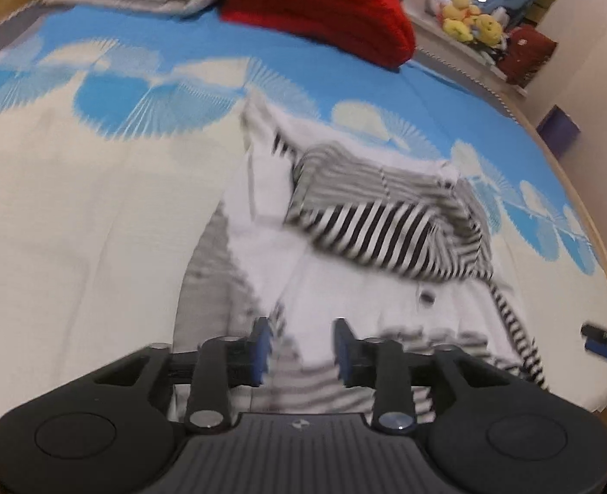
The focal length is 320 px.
How far from the camera would you say the striped garment at (381, 235) is?

37.1cm.

For the spot at (314, 386) and the spot at (455, 465), how much farther from the camera is the first?

23.8cm.

Please give distance of the striped garment at (381, 235) from the spot at (436, 235).

9.1cm.

What's the z-distance of the spot at (114, 21) from the camera?

52.0cm.

Which lies at a shorter distance from the camera: the spot at (161, 315) or the spot at (436, 235)?

The spot at (161, 315).

